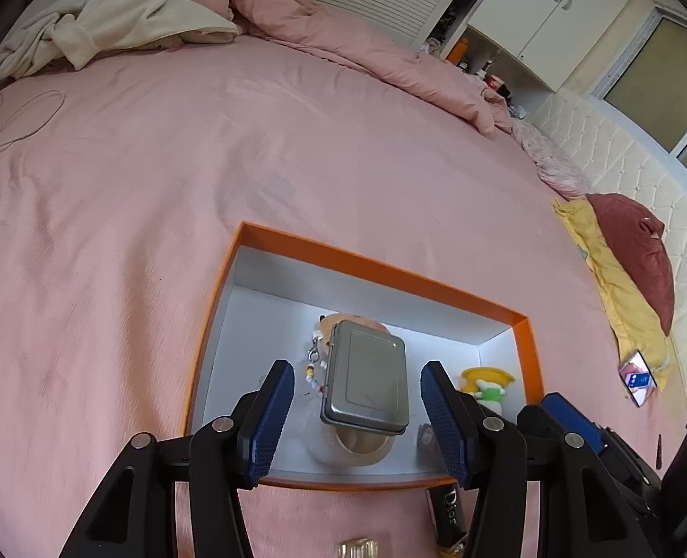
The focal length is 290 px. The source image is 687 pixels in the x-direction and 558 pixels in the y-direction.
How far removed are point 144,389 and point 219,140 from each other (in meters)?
0.273

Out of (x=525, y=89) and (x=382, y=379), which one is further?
(x=525, y=89)

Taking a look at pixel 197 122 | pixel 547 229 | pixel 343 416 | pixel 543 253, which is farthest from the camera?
pixel 547 229

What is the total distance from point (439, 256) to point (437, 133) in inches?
16.51

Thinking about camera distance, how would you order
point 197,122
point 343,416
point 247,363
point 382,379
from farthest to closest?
point 197,122, point 247,363, point 382,379, point 343,416

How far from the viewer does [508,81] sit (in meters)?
1.195

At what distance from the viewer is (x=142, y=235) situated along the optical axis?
7.37 inches

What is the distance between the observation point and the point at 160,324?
16.0 cm

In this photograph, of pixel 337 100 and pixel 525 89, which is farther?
pixel 525 89

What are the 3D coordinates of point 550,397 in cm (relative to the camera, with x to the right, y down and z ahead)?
(14.1, 7.9, 14.9)

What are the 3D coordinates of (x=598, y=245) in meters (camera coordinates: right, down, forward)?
(0.675, -0.101, 0.550)

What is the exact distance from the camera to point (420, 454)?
179 mm

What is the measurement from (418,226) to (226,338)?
0.806 ft

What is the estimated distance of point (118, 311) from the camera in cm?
15.0

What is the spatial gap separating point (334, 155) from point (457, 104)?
0.635 m

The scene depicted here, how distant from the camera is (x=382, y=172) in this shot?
371 millimetres

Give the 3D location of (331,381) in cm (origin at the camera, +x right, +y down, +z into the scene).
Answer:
(-0.6, 4.5, 12.3)

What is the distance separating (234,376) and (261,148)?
255 mm

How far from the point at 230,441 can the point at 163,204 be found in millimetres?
220

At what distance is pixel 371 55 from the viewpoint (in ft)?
2.182

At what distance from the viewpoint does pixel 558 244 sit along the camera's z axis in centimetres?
52.9

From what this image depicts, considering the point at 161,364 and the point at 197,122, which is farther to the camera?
the point at 197,122

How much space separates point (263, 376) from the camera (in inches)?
6.74
